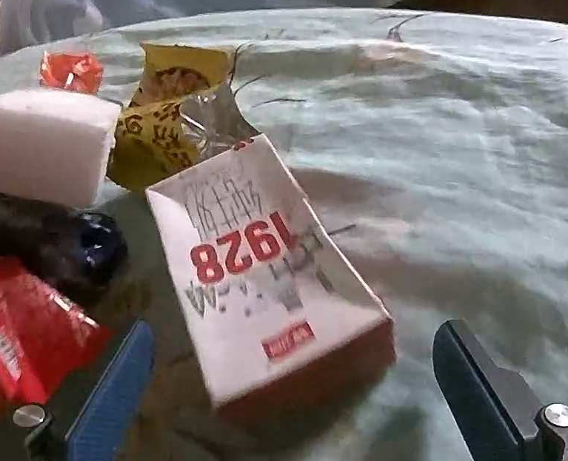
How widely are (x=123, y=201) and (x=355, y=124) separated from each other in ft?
0.360

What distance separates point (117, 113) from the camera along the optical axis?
145 millimetres

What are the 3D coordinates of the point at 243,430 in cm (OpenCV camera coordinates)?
(-1.2, 5.8, 12.3)

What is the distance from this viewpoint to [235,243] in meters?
0.132

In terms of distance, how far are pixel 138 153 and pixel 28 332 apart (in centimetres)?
8.1

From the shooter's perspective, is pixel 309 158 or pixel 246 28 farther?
pixel 246 28

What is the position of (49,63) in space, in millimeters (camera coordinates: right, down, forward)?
(-138, -96, 229)

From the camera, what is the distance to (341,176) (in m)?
0.176

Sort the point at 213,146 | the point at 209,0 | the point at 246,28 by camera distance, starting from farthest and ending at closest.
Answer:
1. the point at 209,0
2. the point at 246,28
3. the point at 213,146

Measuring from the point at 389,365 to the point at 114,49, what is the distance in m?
0.303

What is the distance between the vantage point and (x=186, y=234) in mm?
136

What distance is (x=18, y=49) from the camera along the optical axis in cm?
42.5

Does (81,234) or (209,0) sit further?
(209,0)

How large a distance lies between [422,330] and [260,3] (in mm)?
471

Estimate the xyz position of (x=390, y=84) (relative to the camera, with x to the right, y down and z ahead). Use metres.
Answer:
(0.051, -0.069, 0.205)

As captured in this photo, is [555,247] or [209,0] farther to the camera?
[209,0]

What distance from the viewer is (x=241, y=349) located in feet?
0.357

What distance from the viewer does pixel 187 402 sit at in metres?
0.133

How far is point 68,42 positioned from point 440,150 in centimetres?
34.7

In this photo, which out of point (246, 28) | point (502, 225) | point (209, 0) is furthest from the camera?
point (209, 0)

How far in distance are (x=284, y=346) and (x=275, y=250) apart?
0.099 feet

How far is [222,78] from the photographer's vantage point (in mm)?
175

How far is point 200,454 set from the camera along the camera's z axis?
12.1 cm
